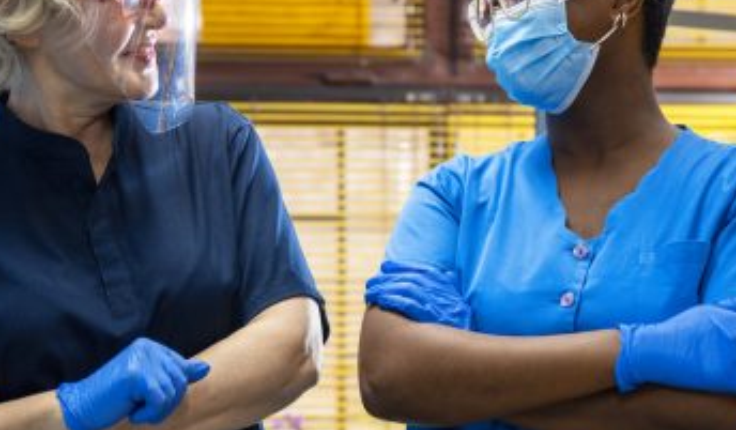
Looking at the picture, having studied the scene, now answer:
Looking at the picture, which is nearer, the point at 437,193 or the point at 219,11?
the point at 437,193

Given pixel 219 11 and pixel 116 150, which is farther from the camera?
pixel 219 11

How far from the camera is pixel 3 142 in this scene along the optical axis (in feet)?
5.57

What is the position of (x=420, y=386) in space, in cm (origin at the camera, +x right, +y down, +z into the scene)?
(5, 17, 164)

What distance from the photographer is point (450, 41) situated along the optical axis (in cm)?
434

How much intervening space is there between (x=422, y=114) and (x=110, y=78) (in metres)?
2.70

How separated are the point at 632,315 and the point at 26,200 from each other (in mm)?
614

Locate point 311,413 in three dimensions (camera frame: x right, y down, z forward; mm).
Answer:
(-146, 511, 4279)

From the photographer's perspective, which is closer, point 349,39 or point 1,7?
point 1,7

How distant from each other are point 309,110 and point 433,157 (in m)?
0.35

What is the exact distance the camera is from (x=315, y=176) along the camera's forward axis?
170 inches

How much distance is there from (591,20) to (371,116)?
263 cm

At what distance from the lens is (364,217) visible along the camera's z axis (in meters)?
4.31

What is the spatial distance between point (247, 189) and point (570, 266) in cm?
35

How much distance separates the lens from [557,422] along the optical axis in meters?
1.61

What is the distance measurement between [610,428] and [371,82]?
2.79m

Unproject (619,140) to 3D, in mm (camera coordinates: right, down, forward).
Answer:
(265, -79, 1755)

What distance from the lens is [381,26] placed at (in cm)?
436

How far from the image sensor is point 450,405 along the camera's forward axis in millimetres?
1623

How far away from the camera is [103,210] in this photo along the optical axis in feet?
5.53

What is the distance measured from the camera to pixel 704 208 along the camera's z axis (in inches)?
65.9
